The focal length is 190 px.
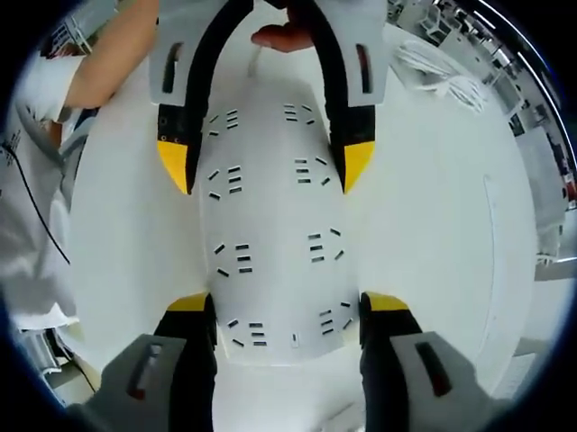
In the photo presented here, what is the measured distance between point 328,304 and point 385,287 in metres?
0.06

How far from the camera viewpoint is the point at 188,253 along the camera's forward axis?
0.12 meters

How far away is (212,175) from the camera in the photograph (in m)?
0.11

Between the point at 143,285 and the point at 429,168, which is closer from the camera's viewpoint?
the point at 143,285

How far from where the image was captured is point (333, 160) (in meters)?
0.12

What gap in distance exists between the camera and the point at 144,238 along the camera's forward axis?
121 millimetres

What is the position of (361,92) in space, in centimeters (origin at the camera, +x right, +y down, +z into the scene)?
(3.9, -6.4, 7.9)

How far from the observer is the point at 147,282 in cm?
11.5

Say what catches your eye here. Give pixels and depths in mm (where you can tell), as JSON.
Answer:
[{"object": "coiled white cable", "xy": [442, 76]}, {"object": "worktop", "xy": [433, 225], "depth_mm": 143}]

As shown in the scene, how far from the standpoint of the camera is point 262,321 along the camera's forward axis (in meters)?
0.09

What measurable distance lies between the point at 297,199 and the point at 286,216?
0.01 metres

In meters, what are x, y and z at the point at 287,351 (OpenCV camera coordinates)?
(0.000, 0.078, 0.088)

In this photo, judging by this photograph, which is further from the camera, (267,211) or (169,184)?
(169,184)

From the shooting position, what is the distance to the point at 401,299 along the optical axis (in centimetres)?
12.9

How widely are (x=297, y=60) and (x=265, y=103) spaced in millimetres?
105

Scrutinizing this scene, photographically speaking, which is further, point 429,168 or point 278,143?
point 429,168

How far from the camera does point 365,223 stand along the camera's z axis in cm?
13.7

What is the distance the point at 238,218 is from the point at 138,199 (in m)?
0.10
